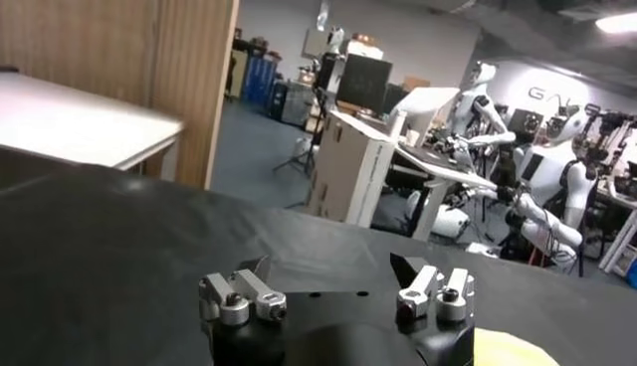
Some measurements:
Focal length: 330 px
Question: In terms of depth, which comes first from the camera: the surface at (189, 125) or the surface at (358, 147)? Use a full sentence.
Answer: Depth-wise, of the surface at (189, 125) and the surface at (358, 147), the nearer is the surface at (189, 125).

Question: In terms of depth, which comes first from the camera: the surface at (151, 87) or the surface at (183, 305)? Use a full sentence.
Answer: Depth-wise, of the surface at (151, 87) and the surface at (183, 305), the nearer is the surface at (183, 305).

Question: In terms of depth, which comes first from the camera: the surface at (559, 172) or the surface at (203, 134)? Use a full sentence.
Answer: Depth-wise, of the surface at (559, 172) and the surface at (203, 134), the nearer is the surface at (203, 134).

